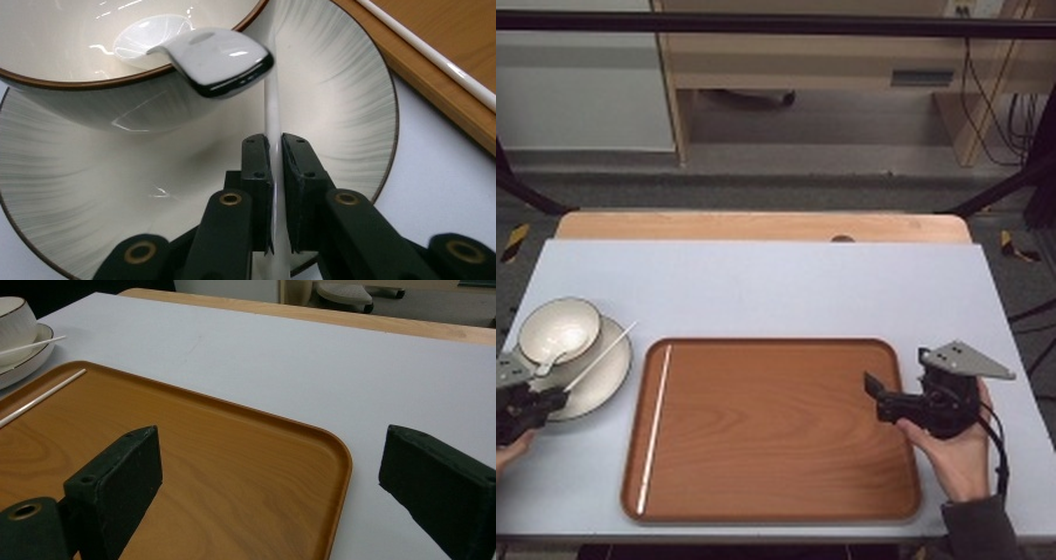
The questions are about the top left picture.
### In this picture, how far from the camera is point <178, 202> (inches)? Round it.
5 in

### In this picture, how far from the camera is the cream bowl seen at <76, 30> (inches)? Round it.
5 in

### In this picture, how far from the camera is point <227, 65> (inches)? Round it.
2 in

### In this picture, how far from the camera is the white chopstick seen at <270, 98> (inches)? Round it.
5 in

